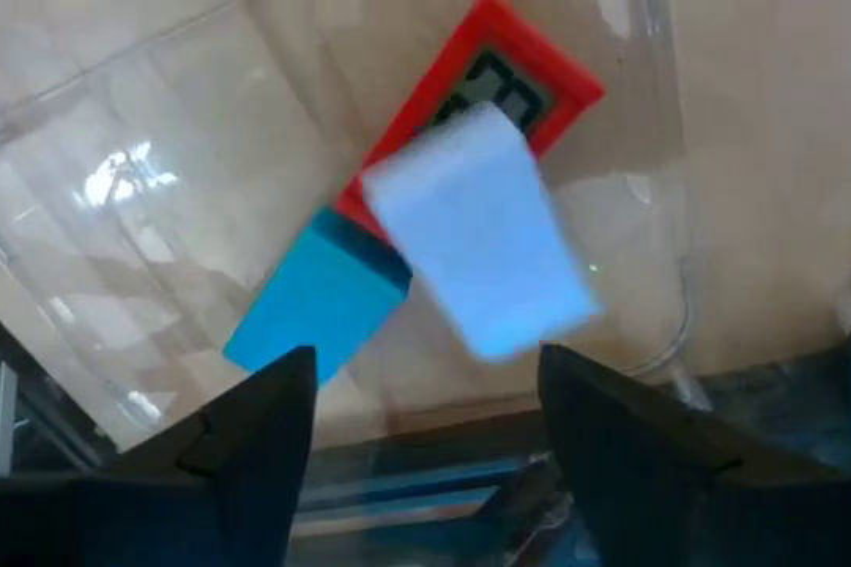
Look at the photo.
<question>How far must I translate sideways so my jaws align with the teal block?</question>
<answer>0.026 meters left</answer>
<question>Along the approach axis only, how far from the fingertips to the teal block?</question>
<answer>0.044 meters</answer>
